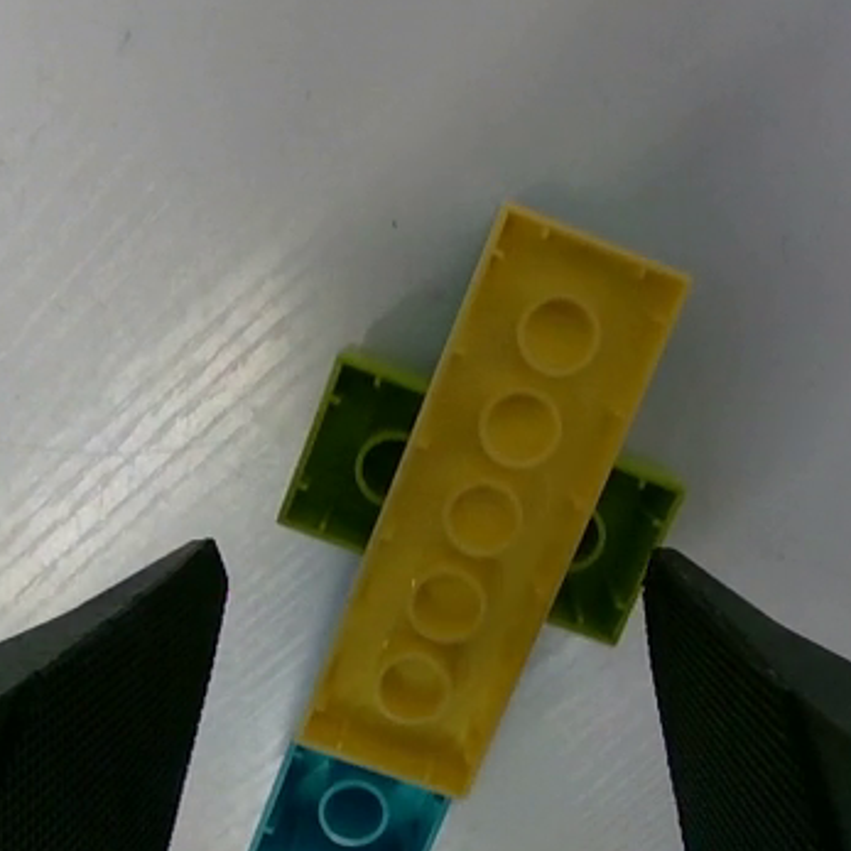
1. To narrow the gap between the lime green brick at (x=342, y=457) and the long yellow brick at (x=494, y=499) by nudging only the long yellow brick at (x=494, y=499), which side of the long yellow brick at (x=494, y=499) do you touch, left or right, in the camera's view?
right
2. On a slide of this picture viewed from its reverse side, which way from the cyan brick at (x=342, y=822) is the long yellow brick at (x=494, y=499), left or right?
left
